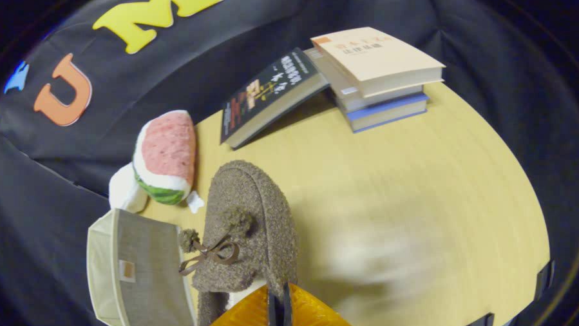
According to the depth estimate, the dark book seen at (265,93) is 40.6 cm from the camera.
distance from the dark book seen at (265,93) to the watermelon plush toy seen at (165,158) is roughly 26.1 cm
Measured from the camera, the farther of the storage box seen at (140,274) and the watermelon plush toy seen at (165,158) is the watermelon plush toy.
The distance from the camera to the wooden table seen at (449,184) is 25.6 cm.
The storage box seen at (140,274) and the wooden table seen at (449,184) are 54.2 cm apart.
